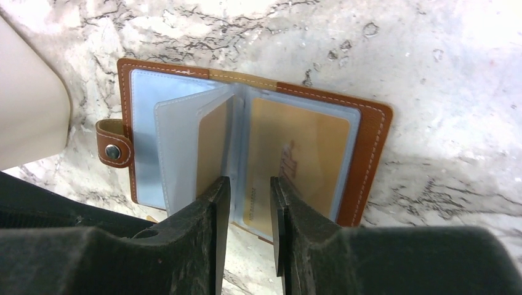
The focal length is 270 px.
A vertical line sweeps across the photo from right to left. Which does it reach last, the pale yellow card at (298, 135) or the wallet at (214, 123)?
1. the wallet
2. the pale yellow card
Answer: 1
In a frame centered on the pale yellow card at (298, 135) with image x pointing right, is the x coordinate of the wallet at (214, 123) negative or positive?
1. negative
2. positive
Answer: 1
